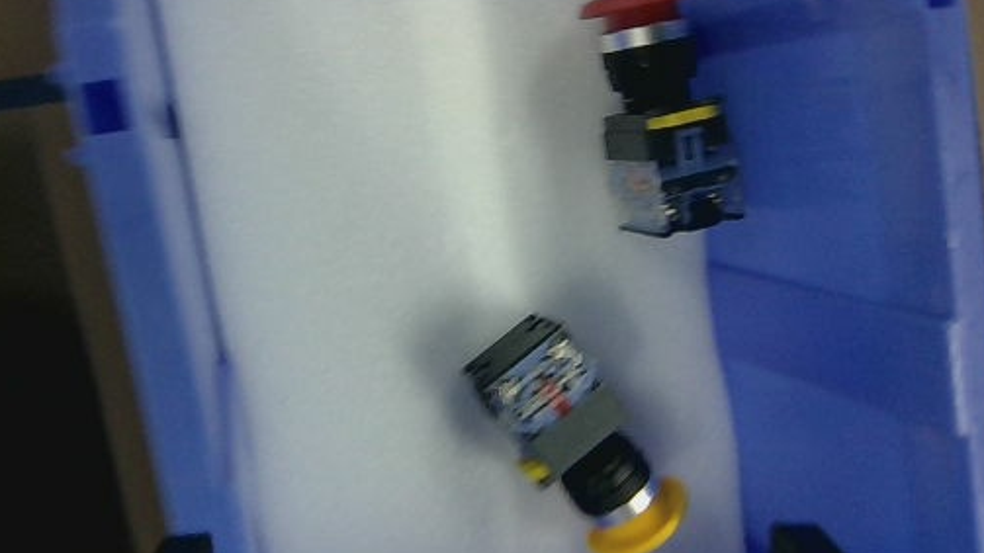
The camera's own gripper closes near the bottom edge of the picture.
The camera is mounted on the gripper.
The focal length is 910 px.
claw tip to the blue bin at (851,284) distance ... 15 centimetres
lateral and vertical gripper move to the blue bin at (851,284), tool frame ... right by 11 centimetres, up by 3 centimetres
